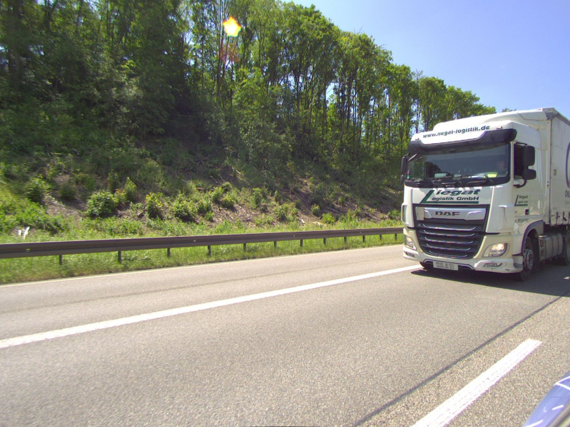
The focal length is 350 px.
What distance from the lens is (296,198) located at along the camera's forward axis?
3195 centimetres

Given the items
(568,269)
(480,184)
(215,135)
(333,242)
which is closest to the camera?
(480,184)

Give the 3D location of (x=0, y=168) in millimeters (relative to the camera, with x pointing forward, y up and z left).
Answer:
(19148, 2352, 15471)

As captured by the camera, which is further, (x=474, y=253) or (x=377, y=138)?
(x=377, y=138)

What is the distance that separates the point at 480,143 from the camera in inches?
298

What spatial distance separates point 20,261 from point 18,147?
61.7ft

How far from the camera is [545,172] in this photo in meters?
8.36

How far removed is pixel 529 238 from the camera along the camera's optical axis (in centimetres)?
785

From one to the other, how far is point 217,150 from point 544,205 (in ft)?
107

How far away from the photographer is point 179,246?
33.1 ft

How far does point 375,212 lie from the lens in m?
35.8

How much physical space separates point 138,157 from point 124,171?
137 inches

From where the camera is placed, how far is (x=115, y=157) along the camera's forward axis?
26170mm

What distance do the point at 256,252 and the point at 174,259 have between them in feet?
9.53

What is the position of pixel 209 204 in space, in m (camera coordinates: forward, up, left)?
(23.32, 0.61, 4.97)

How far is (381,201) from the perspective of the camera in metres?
40.6

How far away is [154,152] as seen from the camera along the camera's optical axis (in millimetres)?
31275

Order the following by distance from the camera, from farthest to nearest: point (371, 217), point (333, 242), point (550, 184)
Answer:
point (371, 217), point (333, 242), point (550, 184)

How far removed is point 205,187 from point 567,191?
2176cm

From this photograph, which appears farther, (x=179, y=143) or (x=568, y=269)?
(x=179, y=143)

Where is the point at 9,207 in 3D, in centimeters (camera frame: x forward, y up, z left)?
(1597, 24, 1247)

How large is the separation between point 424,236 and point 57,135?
95.6 ft

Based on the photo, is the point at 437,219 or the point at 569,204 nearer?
the point at 437,219
